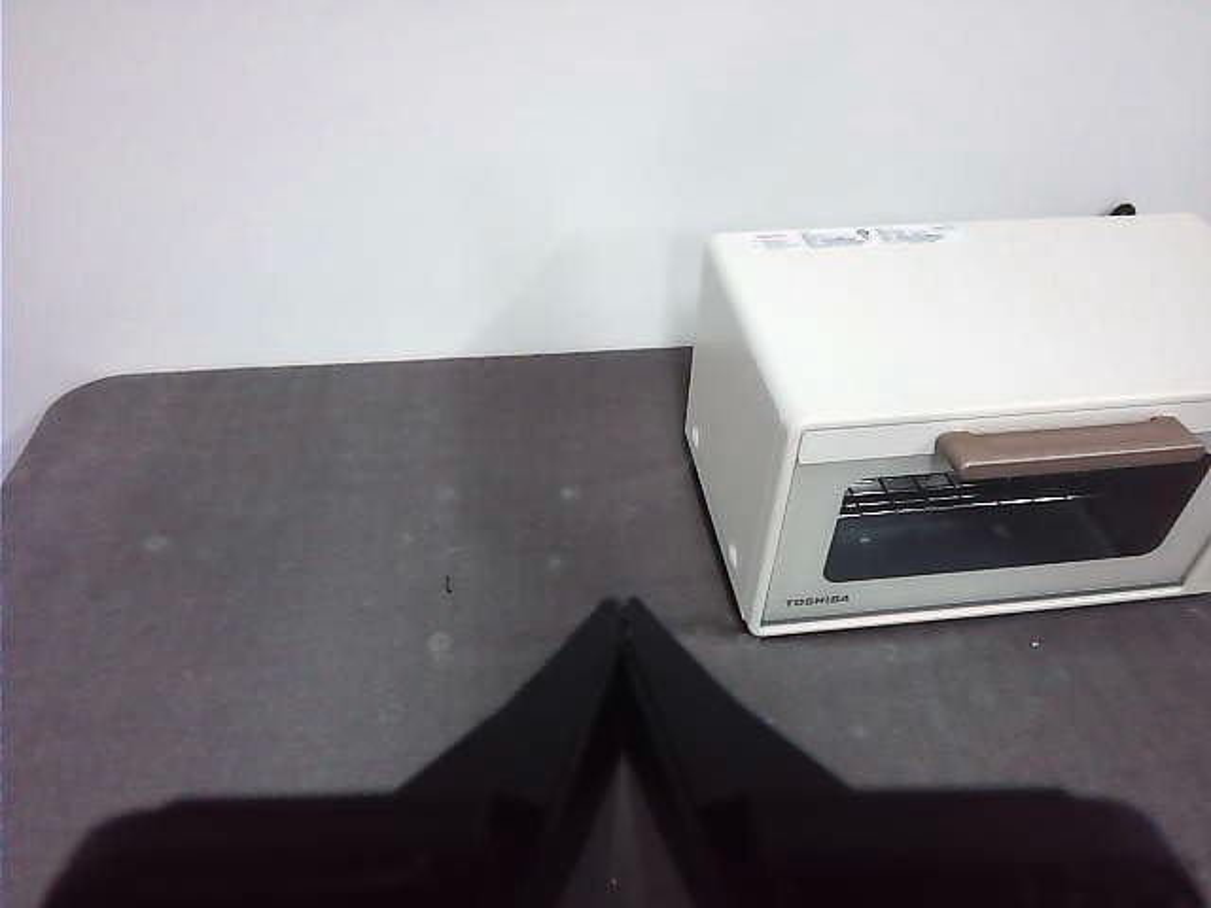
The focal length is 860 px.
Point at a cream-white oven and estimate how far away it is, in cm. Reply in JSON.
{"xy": [948, 420], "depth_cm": 44.9}
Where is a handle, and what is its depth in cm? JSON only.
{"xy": [981, 454], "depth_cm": 44.3}
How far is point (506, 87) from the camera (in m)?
0.680
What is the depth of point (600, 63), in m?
0.676
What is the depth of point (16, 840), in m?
0.471
